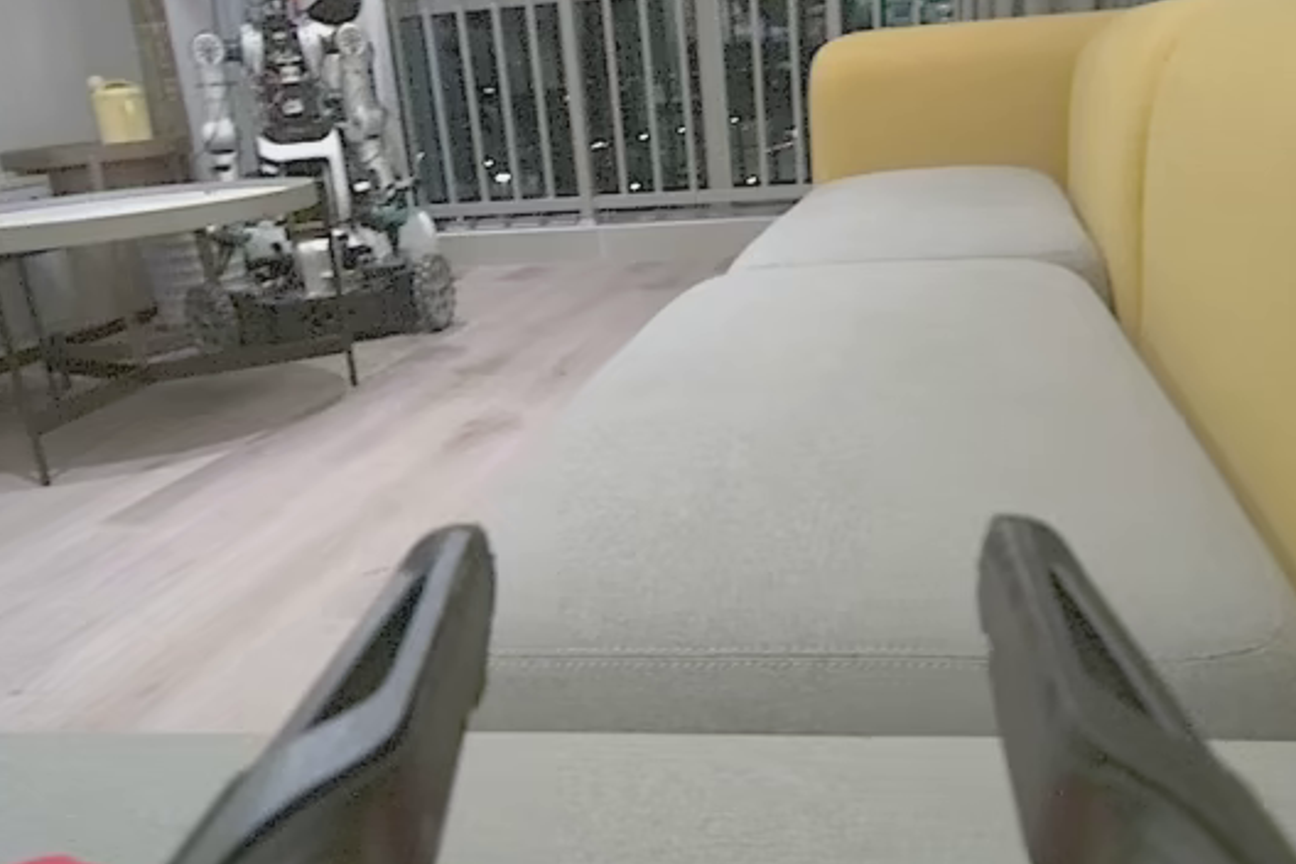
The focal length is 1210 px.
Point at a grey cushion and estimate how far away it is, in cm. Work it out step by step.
Position in the image: (742, 511)
Opposite edges: (499, 494), (1233, 498)
Size in the image = √((1233 - 499)² + (498 - 494)²) = 734 px
Real size ≈ 48.8 cm
Depth = focal length × real size / size in the image = 1210 × 48.8 / 734 = 80.4 cm
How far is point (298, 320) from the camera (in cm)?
302.9
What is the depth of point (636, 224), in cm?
423.0
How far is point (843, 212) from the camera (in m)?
2.196
